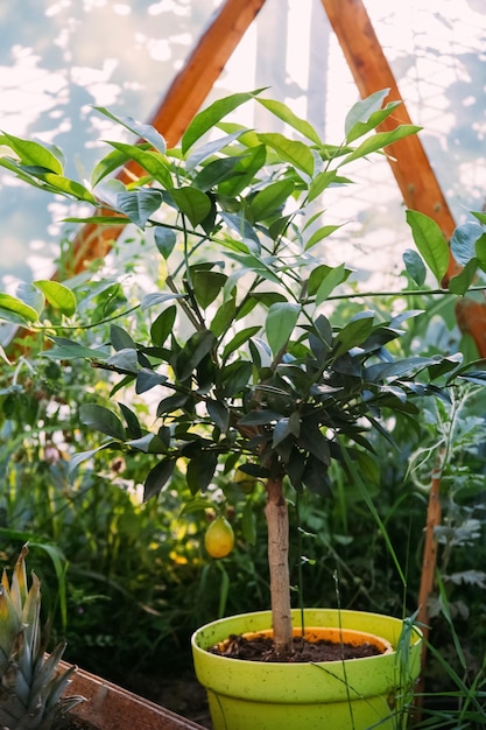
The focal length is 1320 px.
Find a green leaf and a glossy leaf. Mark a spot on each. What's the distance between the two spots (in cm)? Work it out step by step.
Green leaf: at (212, 117), depth: about 153.0 cm
Glossy leaf: at (380, 142), depth: about 154.4 cm
Offset across the image: about 19.8 cm
Depth offset = 154.4 - 153.0 = 1.4 cm
Straight-line distance = sqrt(offset across the image^2 + depth offset^2) = sqrt(19.8^2 + 1.4^2) = 19.8 cm
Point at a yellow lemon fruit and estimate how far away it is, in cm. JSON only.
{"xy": [219, 538], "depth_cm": 179.8}
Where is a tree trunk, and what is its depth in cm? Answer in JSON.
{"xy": [279, 564], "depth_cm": 172.8}
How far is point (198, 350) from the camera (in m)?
1.57
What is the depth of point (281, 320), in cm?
142.0
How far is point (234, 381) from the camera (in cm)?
161.0
